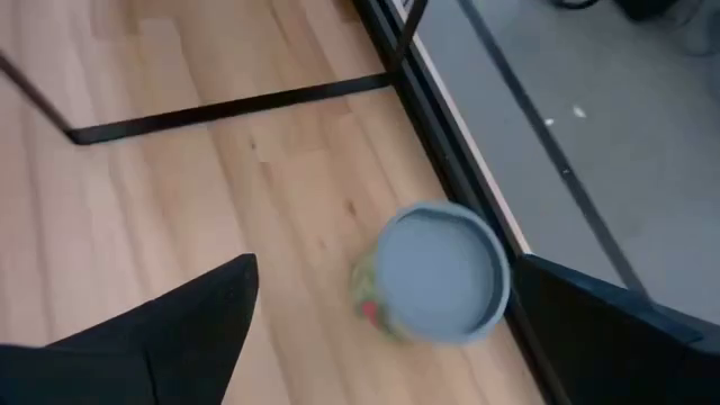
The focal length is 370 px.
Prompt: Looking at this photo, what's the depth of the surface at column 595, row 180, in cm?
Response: roughly 105.8 cm

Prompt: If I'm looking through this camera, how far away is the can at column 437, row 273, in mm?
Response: roughly 180 mm

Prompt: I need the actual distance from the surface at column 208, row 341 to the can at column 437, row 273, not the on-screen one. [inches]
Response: roughly 4.9 in

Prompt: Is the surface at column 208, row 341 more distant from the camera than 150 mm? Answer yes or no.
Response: no

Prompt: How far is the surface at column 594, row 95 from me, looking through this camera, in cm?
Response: roughly 121.2 cm

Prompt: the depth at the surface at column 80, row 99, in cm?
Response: roughly 22.1 cm

